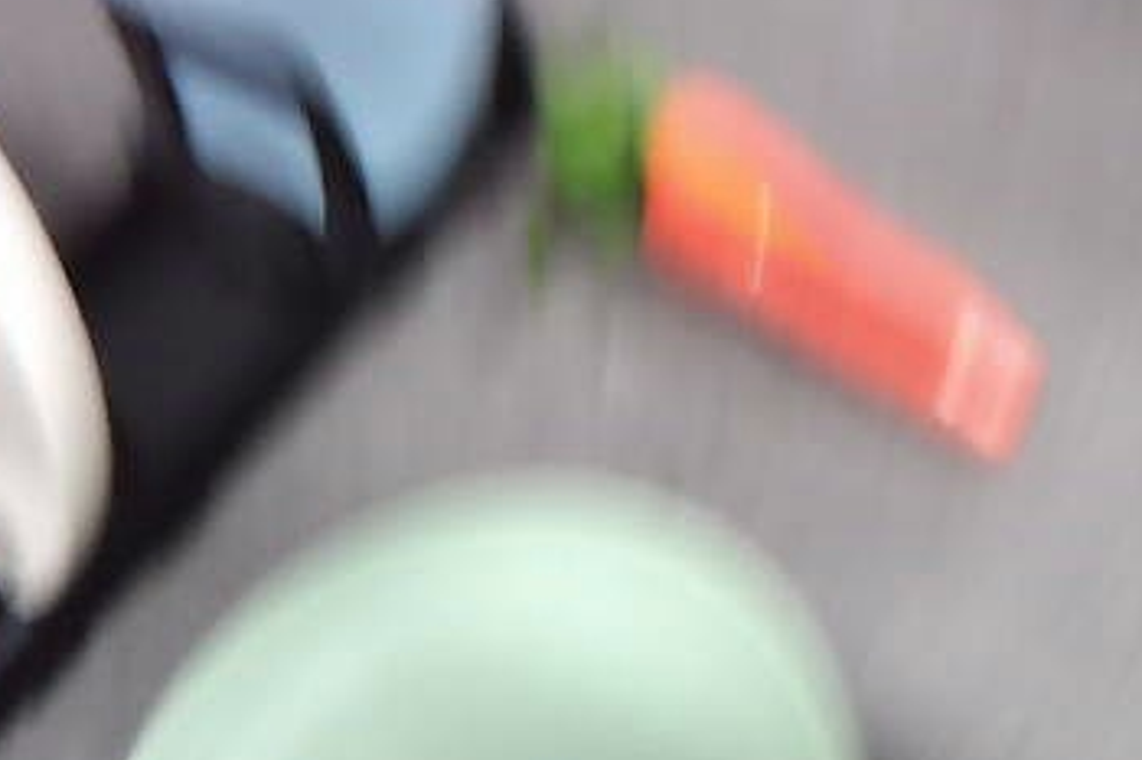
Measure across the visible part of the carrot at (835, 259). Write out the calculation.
True size ≈ 17.5 cm
Edge pixels: (541, 120), (1040, 356)
Apparent size = sqrt((1040 - 541)^2 + (356 - 120)^2) = 552 px
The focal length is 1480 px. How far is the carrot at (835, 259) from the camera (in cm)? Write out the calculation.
Distance from the camera = focal length * true size / apparent size = 1480 * 17.5 / 552 = 46.9 cm
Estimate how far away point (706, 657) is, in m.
0.399
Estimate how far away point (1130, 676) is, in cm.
38.8
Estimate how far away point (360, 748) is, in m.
0.412
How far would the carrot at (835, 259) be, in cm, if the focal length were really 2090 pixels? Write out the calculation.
Distance from the camera = focal length * true size / apparent size = 2090 * 17.5 / 552 = 66.3 cm
